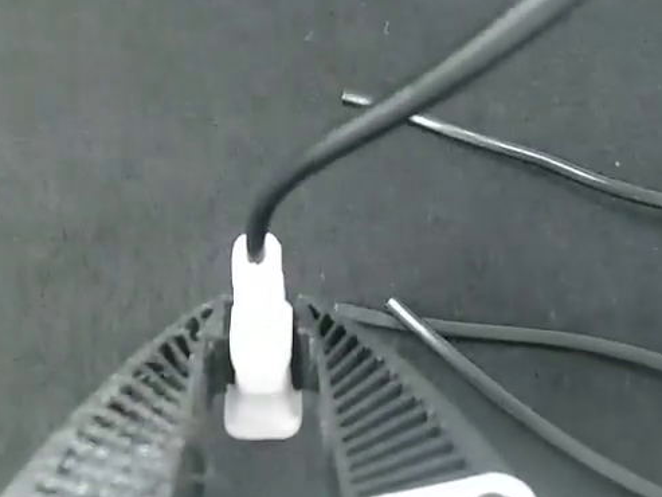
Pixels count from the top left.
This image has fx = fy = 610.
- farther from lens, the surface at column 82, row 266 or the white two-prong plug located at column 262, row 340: surface at column 82, row 266
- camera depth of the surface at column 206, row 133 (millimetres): 235
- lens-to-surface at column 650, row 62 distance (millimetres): 223
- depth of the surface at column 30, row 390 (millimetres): 204
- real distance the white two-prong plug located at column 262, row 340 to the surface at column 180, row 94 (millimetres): 155
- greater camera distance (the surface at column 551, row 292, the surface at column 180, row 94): surface at column 180, row 94
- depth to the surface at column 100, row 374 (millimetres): 204
